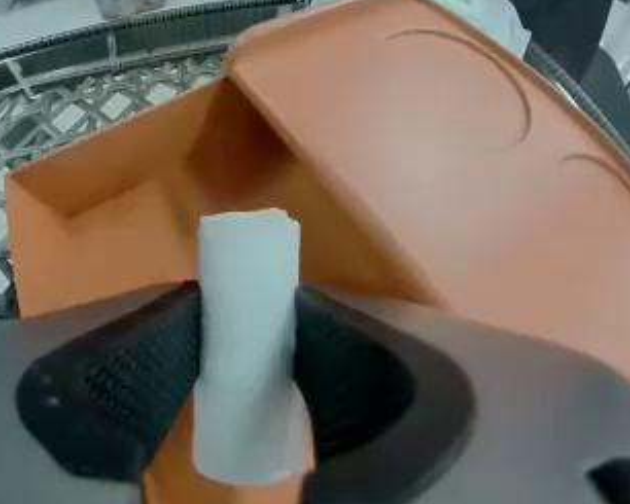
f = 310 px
Q1. Let me know the depth of the small white roll at pixel (248, 295). [cm] Tell me briefly.
A1. The depth is 9.5 centimetres.

Q2. Please estimate how far the point at (503, 19) lies from the point at (474, 64). [cm] Tell me briefly.
A2. Around 12.4 centimetres, point to point.

Q3. Work out how far the open orange box at pixel (116, 217) is from the camera's viewpoint. [cm] Tell me briefly.
A3. I'd estimate 15.2 centimetres.

